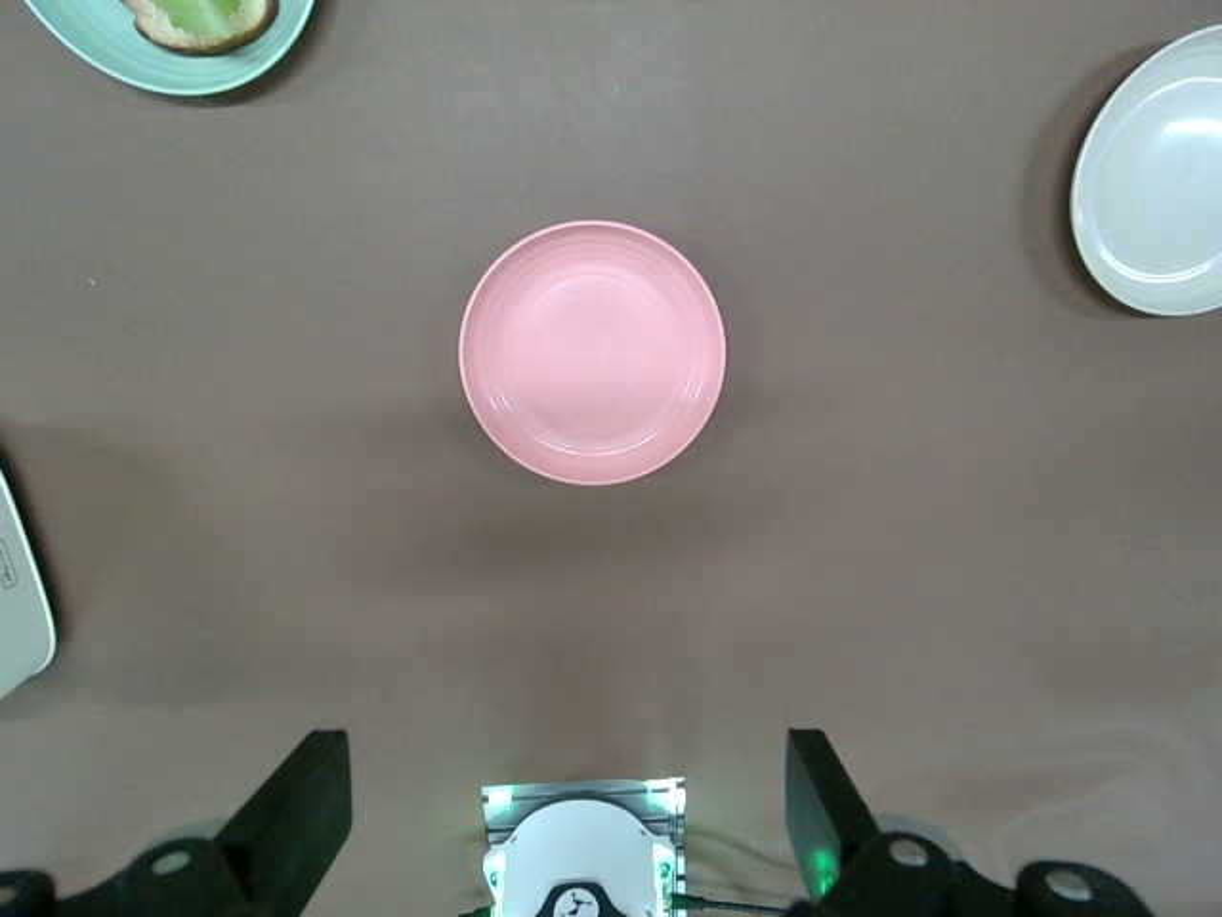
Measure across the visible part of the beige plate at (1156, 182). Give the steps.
Real span ≈ 17.7 cm
Edges: (1145, 60), (1145, 314)
Apparent span = 314 − 60 = 254 px
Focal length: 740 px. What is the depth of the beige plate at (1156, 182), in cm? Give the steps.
Depth = focal length × real span / apparent span = 740 × 17.7 / 254 = 51.6 cm
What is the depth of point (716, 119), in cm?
52.4
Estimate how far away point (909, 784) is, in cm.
71.9
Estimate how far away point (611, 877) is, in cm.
64.3
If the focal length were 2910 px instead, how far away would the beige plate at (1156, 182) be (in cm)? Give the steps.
Depth = focal length × real span / apparent span = 2910 × 17.7 / 254 = 202.8 cm
